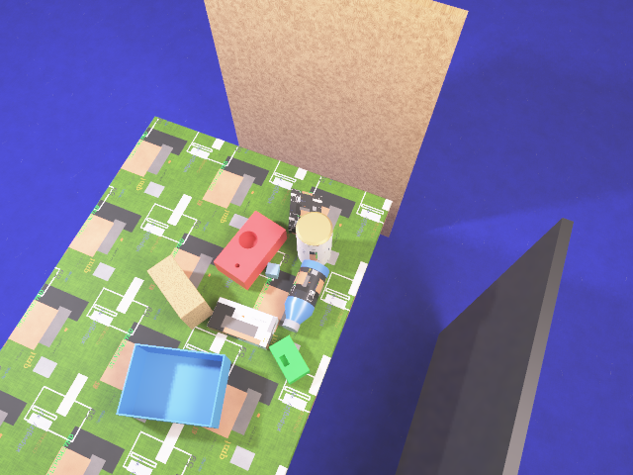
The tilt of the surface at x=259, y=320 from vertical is 90 deg.
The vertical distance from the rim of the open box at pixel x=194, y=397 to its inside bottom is 6.6 centimeters.
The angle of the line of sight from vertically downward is 23 deg.
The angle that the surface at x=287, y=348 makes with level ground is 0 deg.
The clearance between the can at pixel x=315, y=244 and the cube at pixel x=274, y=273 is 4.1 centimeters.
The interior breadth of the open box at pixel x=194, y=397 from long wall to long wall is 11.0 centimeters.
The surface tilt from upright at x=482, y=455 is 0 deg.
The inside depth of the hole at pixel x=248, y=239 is 2.5 centimeters.
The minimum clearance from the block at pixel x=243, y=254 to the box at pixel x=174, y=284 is 5.4 centimeters.
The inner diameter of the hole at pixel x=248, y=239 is 3.7 centimeters.
